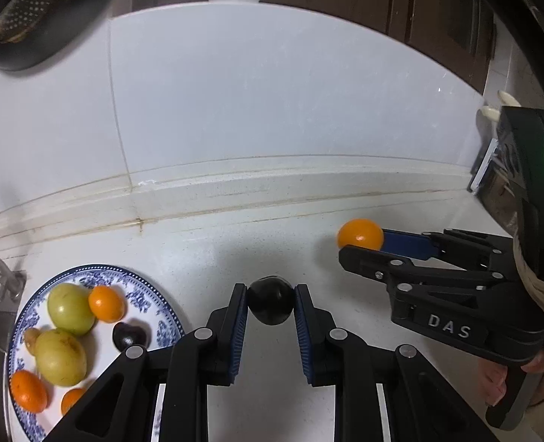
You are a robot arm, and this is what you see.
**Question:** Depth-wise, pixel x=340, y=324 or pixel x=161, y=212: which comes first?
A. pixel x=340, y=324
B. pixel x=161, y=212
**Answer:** A

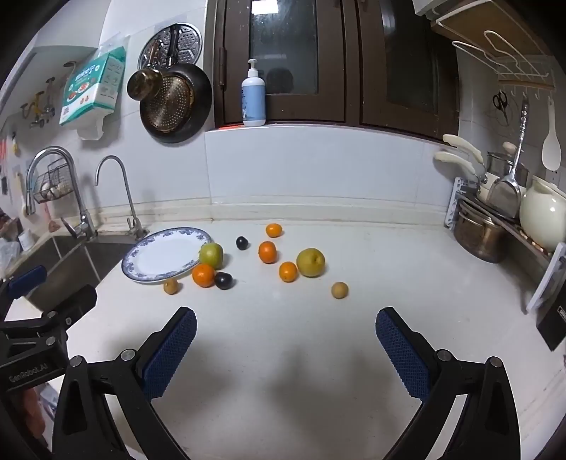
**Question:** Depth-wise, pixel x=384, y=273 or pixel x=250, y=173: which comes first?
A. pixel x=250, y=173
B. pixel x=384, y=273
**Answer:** B

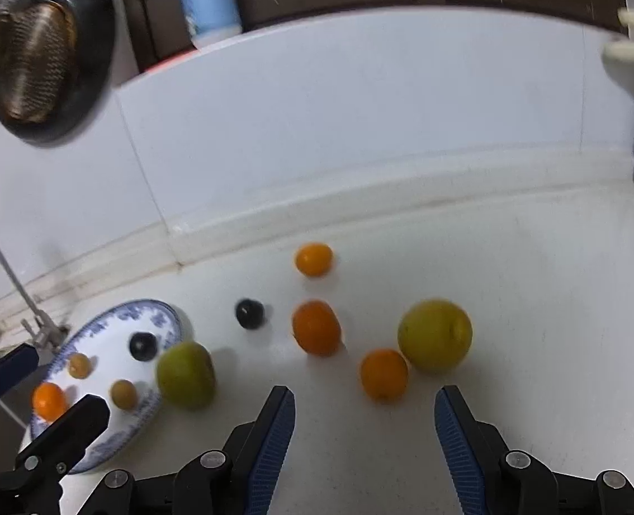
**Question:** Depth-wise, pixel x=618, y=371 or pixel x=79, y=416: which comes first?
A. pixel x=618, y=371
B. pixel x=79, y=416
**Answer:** B

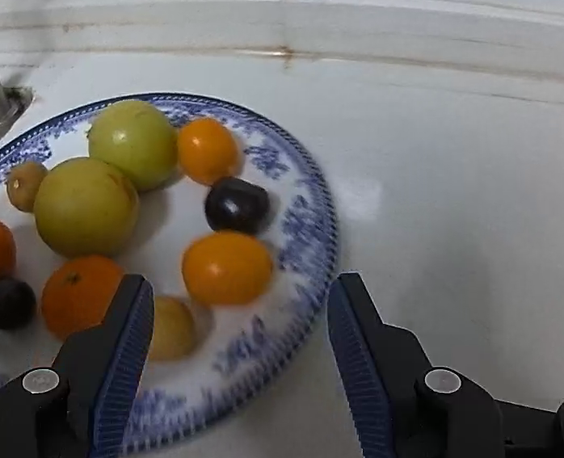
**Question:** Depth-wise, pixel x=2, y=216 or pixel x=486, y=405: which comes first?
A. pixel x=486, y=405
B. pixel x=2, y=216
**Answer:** A

